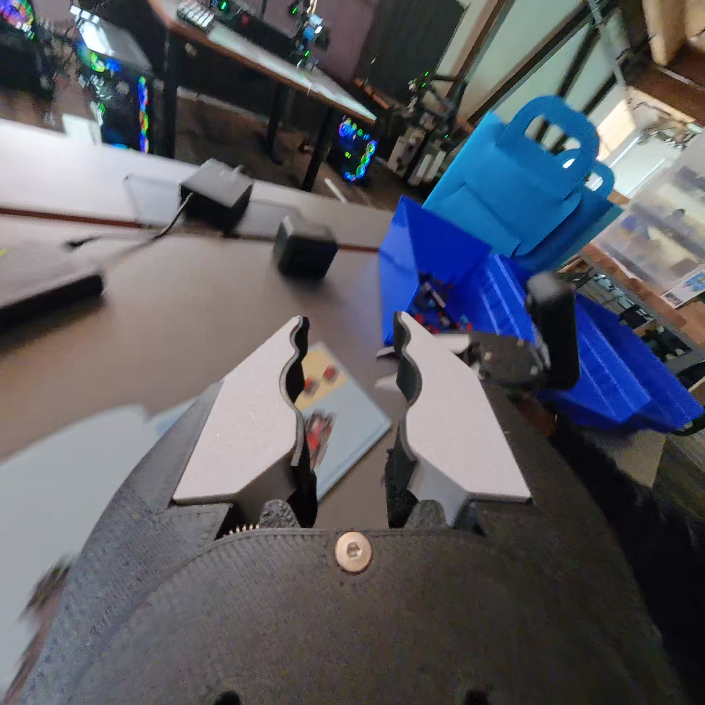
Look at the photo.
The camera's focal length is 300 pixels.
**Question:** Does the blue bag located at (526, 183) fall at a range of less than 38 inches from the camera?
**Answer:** Yes.

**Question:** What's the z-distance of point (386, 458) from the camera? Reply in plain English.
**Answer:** The depth is 11.7 inches.

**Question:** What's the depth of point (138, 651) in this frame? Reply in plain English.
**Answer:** 1.6 inches, roughly.

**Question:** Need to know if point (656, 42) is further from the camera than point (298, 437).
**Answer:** Yes.

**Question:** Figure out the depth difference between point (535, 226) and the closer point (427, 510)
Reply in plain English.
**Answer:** 20.4 inches, approximately.

